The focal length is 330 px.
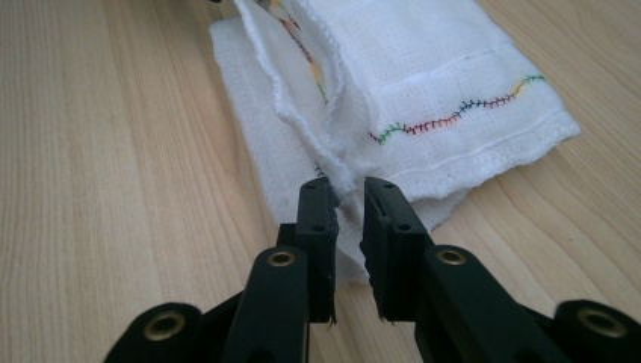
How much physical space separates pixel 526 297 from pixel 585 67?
14.3cm

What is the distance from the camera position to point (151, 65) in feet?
0.573

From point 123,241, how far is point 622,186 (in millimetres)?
217

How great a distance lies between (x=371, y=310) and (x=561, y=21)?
214 millimetres

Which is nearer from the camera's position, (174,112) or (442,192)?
(442,192)

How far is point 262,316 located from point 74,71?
185mm

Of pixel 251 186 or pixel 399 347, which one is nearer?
pixel 399 347

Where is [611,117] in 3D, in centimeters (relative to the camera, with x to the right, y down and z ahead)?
(15.0, -3.3, 16.8)

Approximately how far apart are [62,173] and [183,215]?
0.060 metres

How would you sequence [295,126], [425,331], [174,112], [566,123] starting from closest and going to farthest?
[425,331]
[295,126]
[566,123]
[174,112]

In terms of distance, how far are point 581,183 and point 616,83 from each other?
0.250 feet

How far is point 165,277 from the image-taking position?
0.123m

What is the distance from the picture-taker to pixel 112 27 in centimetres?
18.8

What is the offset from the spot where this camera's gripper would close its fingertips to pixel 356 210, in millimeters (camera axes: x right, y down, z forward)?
(3, 3, -7)

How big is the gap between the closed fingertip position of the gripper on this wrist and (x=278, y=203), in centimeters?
2.8

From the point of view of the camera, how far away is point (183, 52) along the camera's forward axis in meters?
0.180

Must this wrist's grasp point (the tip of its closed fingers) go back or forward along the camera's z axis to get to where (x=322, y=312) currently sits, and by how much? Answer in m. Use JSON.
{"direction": "back", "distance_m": 0.037}

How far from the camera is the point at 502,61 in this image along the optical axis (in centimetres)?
14.4

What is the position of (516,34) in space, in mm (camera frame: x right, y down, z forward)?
(118, -89, 197)

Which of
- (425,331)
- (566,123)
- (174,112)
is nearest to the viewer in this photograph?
(425,331)

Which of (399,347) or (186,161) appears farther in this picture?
(186,161)

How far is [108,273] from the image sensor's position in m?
0.123

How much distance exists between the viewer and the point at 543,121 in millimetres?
134

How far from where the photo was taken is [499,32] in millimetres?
155

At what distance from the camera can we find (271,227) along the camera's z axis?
0.132 meters

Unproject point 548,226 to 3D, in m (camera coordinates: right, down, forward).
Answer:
(0.096, 0.019, 0.138)

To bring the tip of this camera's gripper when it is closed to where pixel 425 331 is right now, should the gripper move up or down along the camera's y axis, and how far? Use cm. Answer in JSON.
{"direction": "down", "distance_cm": 2.5}
